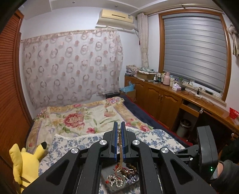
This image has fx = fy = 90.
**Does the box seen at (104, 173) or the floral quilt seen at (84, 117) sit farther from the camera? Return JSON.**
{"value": "floral quilt"}

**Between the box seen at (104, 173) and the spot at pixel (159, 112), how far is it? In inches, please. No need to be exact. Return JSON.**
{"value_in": 59}

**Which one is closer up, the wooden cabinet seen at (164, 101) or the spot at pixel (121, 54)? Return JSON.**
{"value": "wooden cabinet seen at (164, 101)"}

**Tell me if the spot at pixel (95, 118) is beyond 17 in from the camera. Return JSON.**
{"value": true}

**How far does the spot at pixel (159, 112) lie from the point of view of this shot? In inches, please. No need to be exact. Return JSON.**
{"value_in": 60}

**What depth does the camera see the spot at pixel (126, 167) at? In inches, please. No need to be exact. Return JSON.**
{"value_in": 11}

